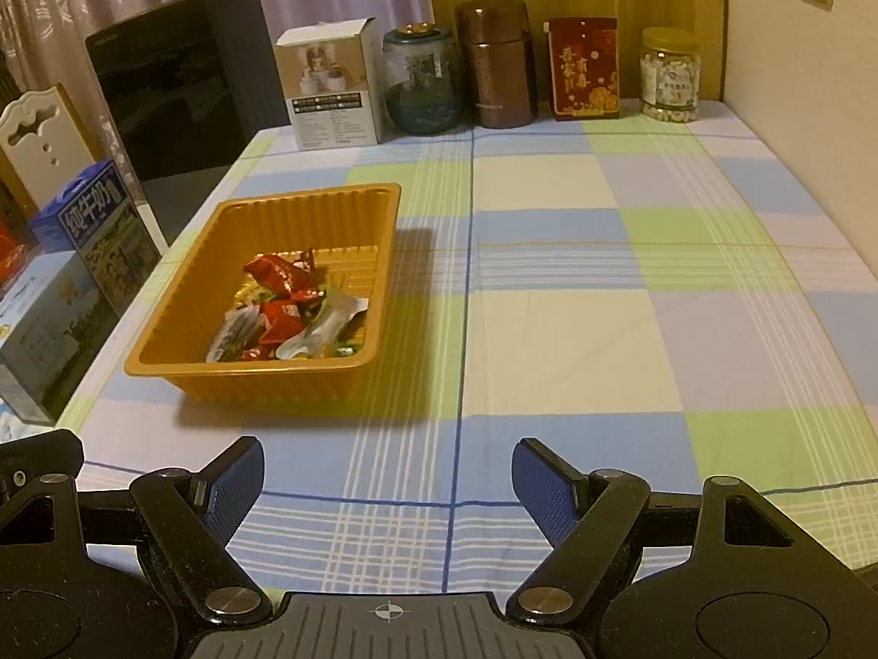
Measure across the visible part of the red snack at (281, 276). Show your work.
True span ≈ 5.9 cm
Opposite edges: (254, 258), (302, 290)
Span in the image = √((302 − 254)² + (290 − 258)²) = 58 px
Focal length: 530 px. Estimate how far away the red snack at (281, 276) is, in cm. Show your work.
Depth = focal length × true span ÷ span in the image = 530 × 5.9 ÷ 58 = 53.9 cm
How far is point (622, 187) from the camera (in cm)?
59.9
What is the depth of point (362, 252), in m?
0.587
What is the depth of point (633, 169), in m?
0.628
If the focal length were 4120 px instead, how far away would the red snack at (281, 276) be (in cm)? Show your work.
Depth = focal length × true span ÷ span in the image = 4120 × 5.9 ÷ 58 = 419.1 cm
